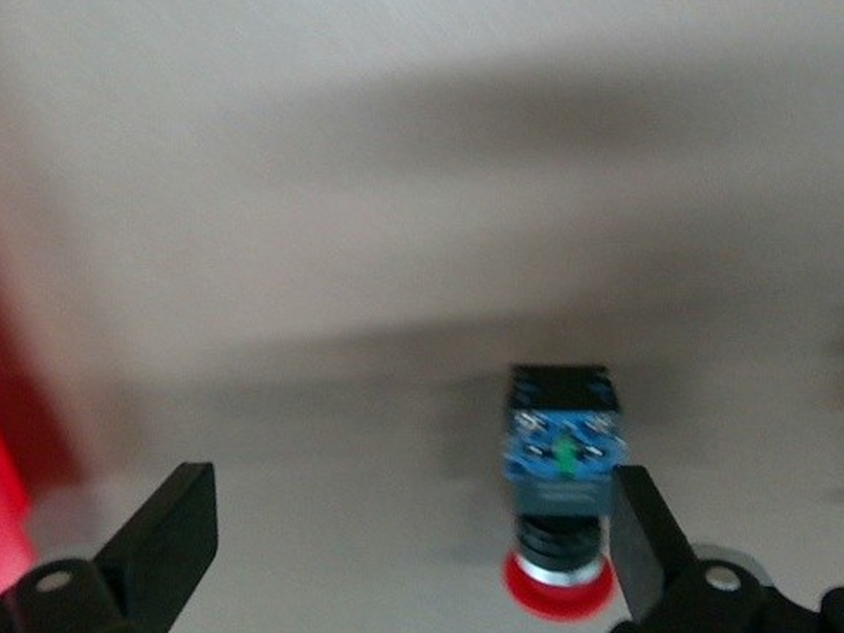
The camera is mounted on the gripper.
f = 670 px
the switch at pixel <560, 497> forward distance from tips along the gripper's pointing direction ... 0.038 m.
gripper-frame up/down to the switch at pixel <560, 497> ... Down: 0.024 m.
the switch at pixel <560, 497> lateral position vs fingertips ... Right: 0.042 m.
